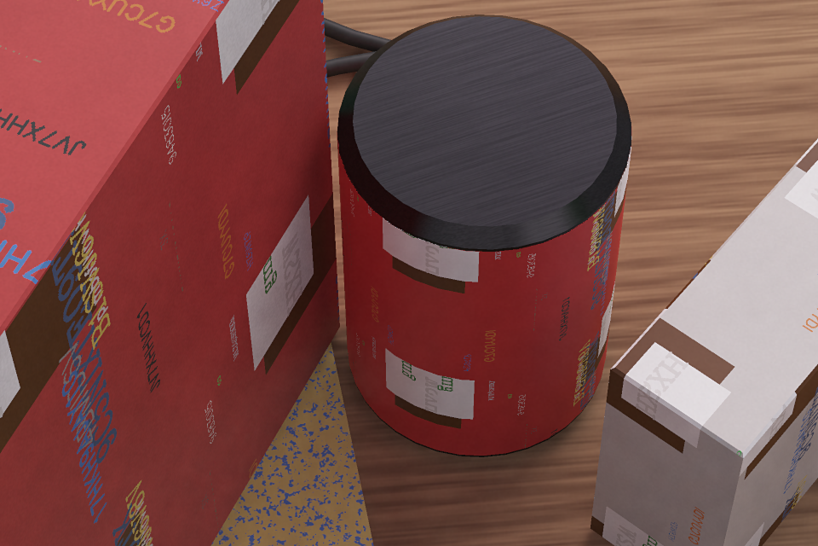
Q: Depth estimate for the can at (481, 230), please. Report lengths in centimeters.
A: 57.6
Q: Width across the can at (481, 230), please. Report lengths in centimeters.
A: 7.2
